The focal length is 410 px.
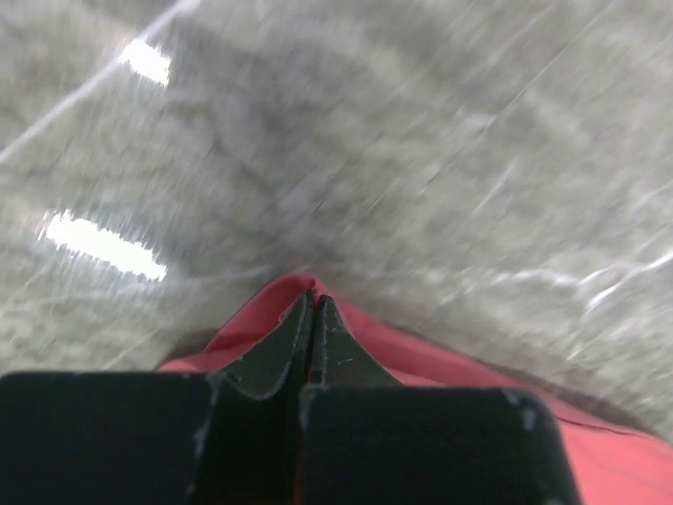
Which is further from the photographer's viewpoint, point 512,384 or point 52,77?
point 512,384

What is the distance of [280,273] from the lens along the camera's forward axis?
16.2cm

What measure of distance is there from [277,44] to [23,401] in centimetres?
13.0

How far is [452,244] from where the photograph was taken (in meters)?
0.18

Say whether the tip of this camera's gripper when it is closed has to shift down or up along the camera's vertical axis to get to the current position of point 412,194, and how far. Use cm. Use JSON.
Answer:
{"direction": "up", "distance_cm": 4.2}

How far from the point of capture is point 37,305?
0.14m

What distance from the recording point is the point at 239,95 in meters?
0.14

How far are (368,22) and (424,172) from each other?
0.06 meters

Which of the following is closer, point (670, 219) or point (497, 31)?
point (497, 31)

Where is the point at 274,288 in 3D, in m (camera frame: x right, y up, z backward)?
(-0.024, -0.013, -0.164)

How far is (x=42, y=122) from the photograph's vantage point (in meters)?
0.12

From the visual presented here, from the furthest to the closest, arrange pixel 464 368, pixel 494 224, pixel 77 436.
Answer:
1. pixel 464 368
2. pixel 494 224
3. pixel 77 436

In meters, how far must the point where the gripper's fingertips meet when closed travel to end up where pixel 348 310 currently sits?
0.03

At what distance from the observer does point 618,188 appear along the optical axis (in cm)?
19.1

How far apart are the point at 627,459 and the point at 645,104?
215 millimetres

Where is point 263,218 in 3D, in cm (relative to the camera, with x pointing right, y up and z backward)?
(-2.7, 1.4, -15.3)

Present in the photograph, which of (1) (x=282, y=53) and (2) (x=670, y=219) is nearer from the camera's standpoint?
(1) (x=282, y=53)

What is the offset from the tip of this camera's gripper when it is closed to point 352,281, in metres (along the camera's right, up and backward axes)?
(0.013, 0.007, -0.023)

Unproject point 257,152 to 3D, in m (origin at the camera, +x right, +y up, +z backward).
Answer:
(-0.027, 0.036, -0.144)

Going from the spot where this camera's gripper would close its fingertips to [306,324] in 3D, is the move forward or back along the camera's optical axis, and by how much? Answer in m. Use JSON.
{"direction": "back", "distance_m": 0.037}

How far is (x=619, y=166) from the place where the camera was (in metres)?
0.19

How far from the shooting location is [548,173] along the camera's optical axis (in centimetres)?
17.8

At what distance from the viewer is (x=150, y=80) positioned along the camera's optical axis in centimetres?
12.8

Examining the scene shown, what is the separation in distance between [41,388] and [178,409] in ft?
0.04

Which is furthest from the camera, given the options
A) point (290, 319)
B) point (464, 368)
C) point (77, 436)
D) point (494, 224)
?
point (464, 368)

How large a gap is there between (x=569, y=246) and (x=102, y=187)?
19.9 centimetres

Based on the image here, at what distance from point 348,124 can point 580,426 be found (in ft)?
0.74
